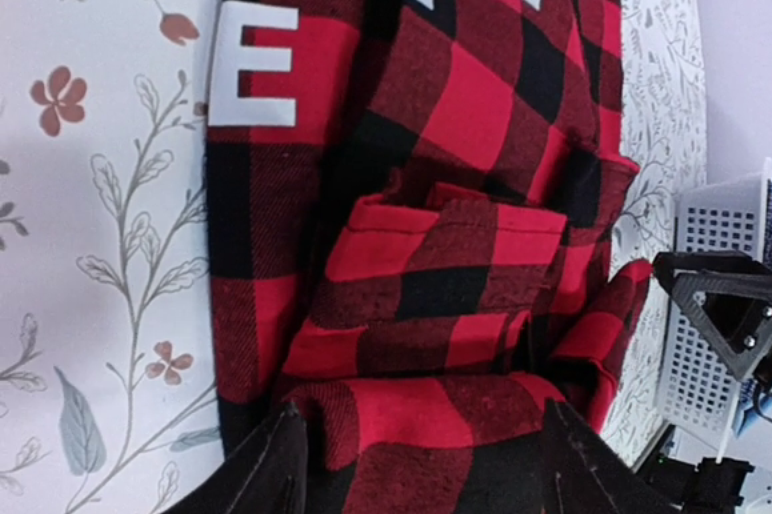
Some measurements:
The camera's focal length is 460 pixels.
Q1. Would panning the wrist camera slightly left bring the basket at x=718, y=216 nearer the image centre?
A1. no

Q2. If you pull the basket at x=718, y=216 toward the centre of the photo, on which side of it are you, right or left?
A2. left

